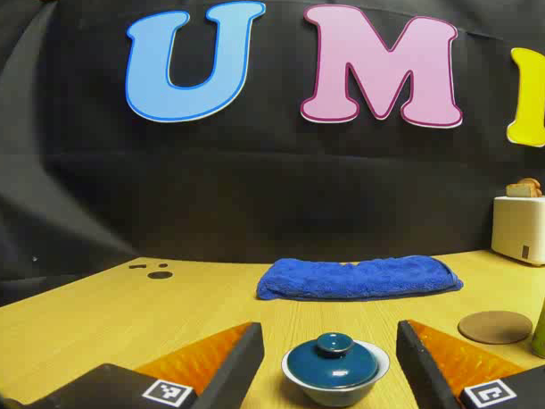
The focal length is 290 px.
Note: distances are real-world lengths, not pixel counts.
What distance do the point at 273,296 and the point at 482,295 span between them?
0.327 meters

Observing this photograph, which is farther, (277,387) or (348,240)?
(348,240)

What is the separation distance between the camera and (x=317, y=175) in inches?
21.83

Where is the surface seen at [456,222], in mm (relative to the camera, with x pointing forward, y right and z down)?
(536, 403, 49)

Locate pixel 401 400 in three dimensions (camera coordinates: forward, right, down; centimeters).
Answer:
(15.6, 9.0, 17.7)

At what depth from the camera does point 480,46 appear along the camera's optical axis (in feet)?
1.440

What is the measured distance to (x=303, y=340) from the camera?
28.8 cm

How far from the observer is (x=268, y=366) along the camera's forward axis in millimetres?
237

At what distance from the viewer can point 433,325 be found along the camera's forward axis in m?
0.275

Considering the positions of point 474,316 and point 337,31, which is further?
point 337,31

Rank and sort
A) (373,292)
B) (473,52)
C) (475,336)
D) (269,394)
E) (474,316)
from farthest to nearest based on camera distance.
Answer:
(473,52), (373,292), (474,316), (475,336), (269,394)

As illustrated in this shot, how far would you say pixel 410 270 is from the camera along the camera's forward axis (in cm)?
43.5

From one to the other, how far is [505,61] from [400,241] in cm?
57.8

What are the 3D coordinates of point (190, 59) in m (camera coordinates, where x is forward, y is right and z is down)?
(0.537, -0.197, -0.353)

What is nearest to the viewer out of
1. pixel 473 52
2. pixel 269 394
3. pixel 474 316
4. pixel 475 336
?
pixel 269 394

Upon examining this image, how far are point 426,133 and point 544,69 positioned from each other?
0.443m

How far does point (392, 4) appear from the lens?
46.3 cm

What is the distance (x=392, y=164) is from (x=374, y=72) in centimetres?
22.0

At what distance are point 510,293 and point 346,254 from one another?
1.130 feet

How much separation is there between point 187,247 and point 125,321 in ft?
1.023

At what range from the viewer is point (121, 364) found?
0.221 metres

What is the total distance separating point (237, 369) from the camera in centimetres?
10.6

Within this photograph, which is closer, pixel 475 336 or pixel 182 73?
pixel 475 336
